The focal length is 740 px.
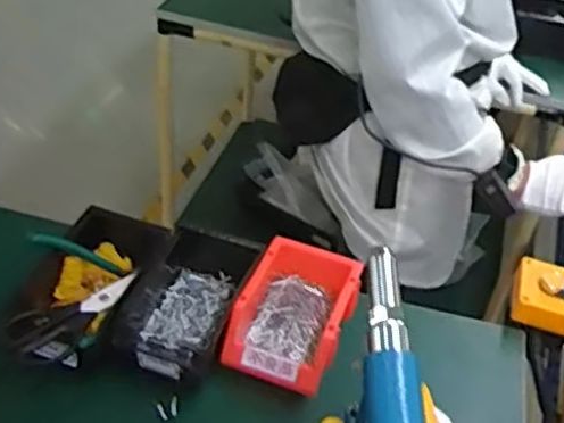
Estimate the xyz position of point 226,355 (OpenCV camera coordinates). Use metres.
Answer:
(-0.058, 0.152, 0.780)

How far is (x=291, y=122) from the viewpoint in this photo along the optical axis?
3.956ft

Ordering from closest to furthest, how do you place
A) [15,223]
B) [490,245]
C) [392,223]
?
[15,223], [392,223], [490,245]

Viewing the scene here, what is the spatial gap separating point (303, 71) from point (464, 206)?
0.350 meters

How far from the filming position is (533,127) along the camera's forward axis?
2015mm

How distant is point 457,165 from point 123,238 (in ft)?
1.520

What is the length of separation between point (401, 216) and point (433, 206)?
5.4 cm

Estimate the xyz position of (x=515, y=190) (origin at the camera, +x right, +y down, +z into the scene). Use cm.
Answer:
(34.3, -3.1, 108.1)

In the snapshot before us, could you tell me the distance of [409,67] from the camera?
922 mm

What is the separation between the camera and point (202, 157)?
261.6 cm

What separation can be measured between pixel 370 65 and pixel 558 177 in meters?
0.354

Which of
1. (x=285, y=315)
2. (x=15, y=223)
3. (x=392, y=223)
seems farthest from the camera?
(x=392, y=223)

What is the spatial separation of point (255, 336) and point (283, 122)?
1.606 feet

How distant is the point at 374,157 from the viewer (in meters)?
1.135

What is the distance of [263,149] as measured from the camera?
1.925 meters

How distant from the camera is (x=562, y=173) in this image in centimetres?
109.6

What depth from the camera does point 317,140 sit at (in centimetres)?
118.2

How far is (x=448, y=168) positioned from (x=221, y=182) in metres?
1.150

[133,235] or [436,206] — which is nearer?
[133,235]

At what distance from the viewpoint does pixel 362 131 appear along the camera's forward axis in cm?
114.2

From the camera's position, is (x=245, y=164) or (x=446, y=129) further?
(x=245, y=164)

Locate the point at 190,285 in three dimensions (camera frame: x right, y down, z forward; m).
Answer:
(-0.109, 0.089, 0.880)

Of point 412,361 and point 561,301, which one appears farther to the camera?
point 561,301
